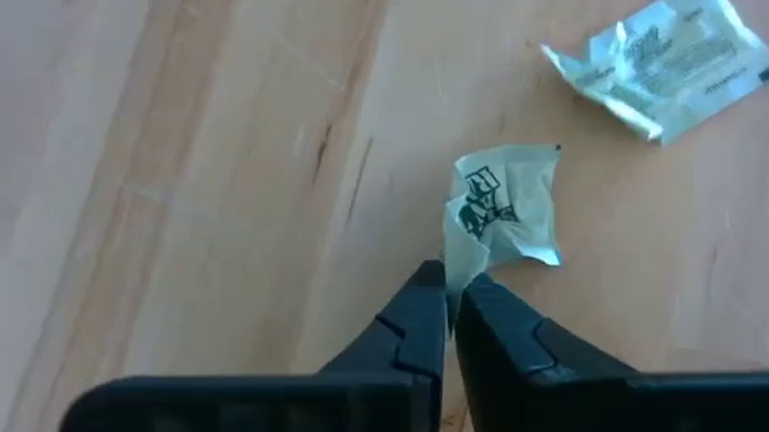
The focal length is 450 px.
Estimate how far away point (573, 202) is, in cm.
11.6
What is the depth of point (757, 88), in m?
0.118
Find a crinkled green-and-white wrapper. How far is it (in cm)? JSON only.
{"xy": [677, 60], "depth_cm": 11.8}
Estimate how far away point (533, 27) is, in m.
0.126
